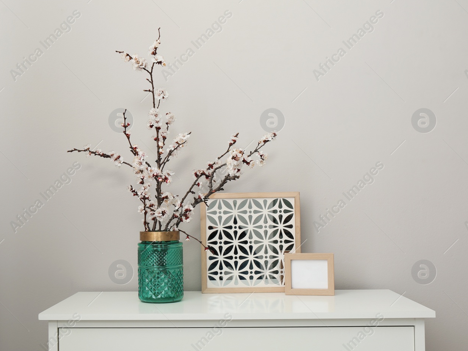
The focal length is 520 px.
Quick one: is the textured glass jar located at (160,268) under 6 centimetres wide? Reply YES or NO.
NO.
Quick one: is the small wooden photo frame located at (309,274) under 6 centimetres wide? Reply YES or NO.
NO.
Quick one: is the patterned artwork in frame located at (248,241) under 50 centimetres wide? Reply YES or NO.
YES.
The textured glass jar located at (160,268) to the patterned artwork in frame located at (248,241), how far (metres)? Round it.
About 0.28 metres.
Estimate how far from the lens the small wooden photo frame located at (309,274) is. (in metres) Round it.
About 1.34 metres.
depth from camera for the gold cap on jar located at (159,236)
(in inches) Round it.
About 50 inches.
